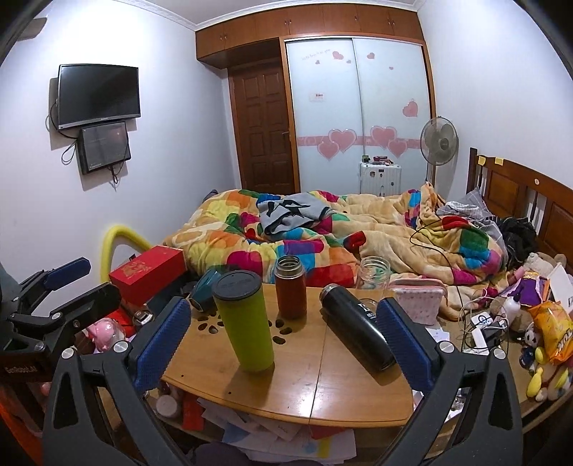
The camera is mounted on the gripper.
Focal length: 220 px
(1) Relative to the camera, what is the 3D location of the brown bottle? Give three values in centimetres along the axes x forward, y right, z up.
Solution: (40.2, 1.5, -8.2)
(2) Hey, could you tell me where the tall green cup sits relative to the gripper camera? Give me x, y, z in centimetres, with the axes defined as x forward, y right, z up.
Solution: (25.2, -5.1, -6.6)
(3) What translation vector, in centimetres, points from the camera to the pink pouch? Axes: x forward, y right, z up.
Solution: (53.5, 39.9, -17.1)
